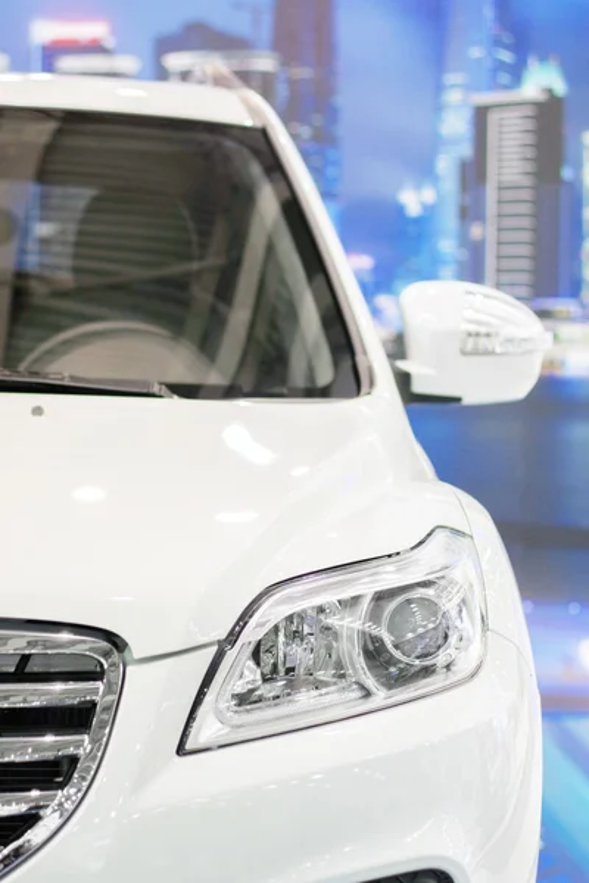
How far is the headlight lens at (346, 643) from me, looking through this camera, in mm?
2335

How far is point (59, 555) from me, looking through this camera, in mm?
2252

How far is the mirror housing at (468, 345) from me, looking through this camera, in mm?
3180

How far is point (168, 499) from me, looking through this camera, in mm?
2379

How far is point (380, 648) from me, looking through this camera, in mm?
2341

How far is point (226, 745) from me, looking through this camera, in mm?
2231

